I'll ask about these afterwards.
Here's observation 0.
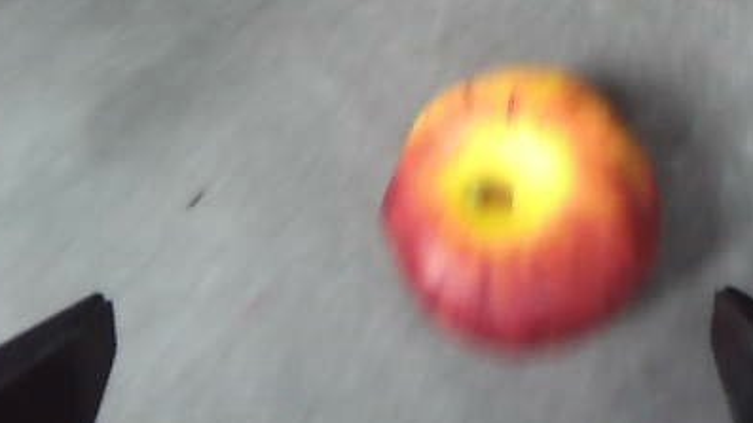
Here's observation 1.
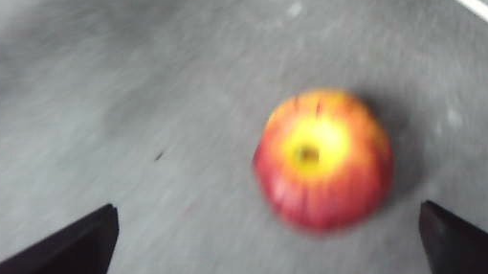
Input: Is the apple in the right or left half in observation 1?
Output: right
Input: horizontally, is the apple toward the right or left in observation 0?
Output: right
